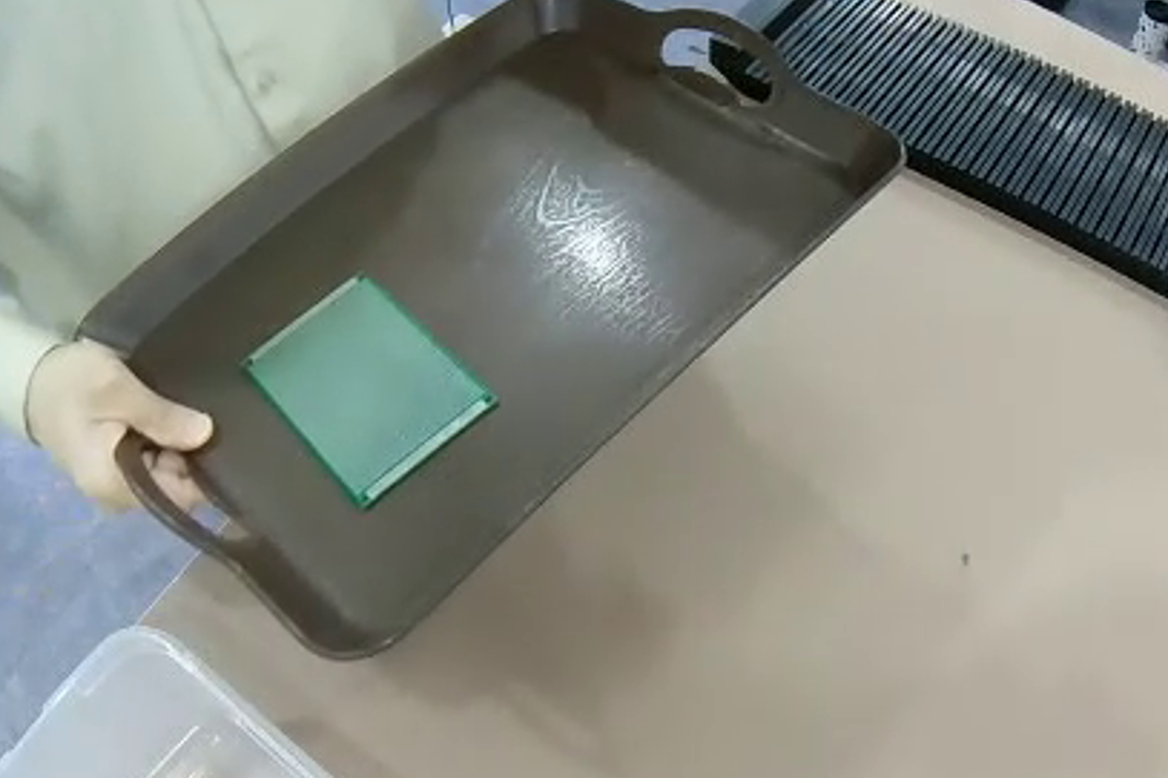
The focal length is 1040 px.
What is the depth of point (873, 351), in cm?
70.6
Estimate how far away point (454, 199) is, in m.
0.572
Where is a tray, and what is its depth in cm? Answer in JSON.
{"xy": [563, 196], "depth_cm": 56.7}
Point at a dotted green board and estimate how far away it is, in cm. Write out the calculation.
Location: (354, 374)
Opposite edges: (304, 438), (427, 334)
Size in pixels = √((427 − 304)² + (438 − 334)²) = 161 px
Real size ≈ 8.4 cm
Distance = focal length × real size ÷ size in pixels = 1040 × 8.4 ÷ 161 = 54.3 cm
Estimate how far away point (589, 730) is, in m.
0.588
